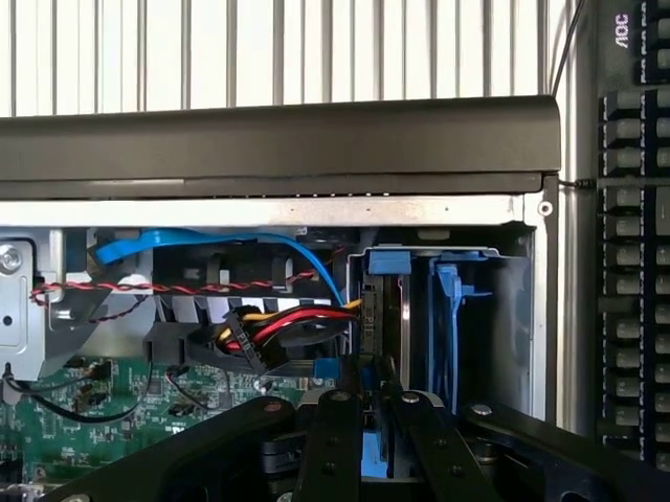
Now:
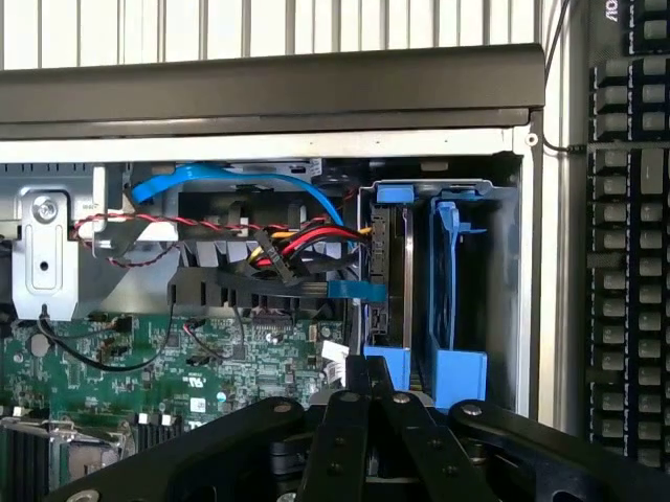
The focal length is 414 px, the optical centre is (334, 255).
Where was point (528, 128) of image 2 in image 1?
[541, 195]
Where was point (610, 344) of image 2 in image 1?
[624, 397]
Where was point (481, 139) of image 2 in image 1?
[487, 207]
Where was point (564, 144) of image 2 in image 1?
[572, 178]
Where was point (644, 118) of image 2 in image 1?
[659, 154]
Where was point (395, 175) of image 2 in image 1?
[389, 238]
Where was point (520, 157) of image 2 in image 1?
[532, 228]
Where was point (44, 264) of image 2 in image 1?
[7, 318]
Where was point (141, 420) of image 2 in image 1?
hidden
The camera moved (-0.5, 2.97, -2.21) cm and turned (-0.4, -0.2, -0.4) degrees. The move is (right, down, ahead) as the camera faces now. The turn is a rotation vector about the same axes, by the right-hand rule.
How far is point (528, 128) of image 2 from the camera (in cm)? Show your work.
Match in image 1: (541, 195)
Lens distortion: small
With the camera's turn undone = (541, 195) rotated by (0.4, 0.2, 0.4) degrees = (543, 193)
Shift in y = 193 - 128 = 65 px
Pixels from centre = 193 - 255 = -62 px
Depth = (focal length * move down - pixels from centre * move ahead) / shift = (414 * 2.97 - (-62) * (-2.21)) / 65 = (1229.58 - 137.02) / 65 = 1092.56 / 65 = 16.8 cm
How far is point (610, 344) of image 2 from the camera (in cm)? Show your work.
Match in image 1: (624, 397)
Lens distortion: small
With the camera's turn undone = (624, 397) rotated by (0.4, 0.2, 0.4) degrees = (624, 396)
Shift in y = 396 - 344 = 52 px
Pixels from centre = 396 - 255 = 141 px
Depth = (focal length * move down - pixels from centre * move ahead) / shift = (414 * 2.97 - 141 * (-2.21)) / 52 = (1229.58 - (-311.61)) / 52 = 1541.19 / 52 = 29.6 cm
